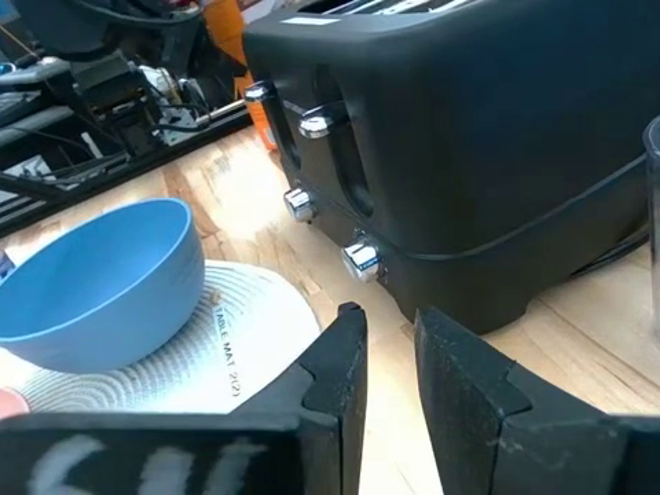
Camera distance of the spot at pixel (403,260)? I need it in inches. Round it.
10
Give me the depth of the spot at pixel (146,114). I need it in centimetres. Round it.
66
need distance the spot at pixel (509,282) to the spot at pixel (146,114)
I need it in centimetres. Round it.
60
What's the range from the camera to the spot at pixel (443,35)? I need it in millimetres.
173
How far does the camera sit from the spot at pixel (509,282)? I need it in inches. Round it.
9
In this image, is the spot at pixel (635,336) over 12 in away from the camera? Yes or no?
No
